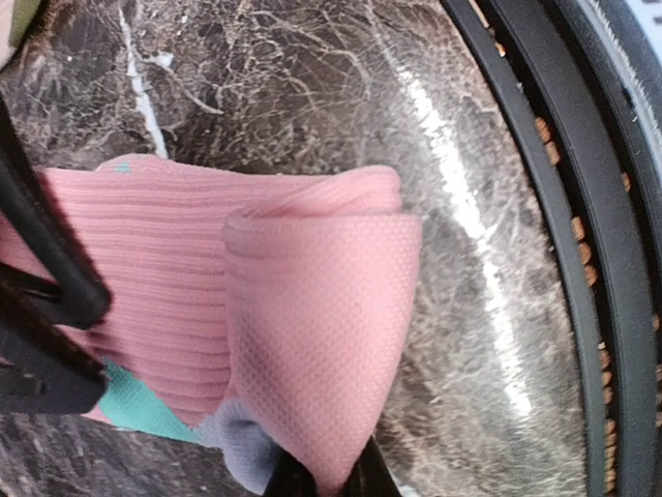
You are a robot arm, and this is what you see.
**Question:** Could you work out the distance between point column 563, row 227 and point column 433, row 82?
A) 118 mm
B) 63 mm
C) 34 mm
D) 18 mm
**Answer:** B

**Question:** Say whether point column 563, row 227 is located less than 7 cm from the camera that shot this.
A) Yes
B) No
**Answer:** B

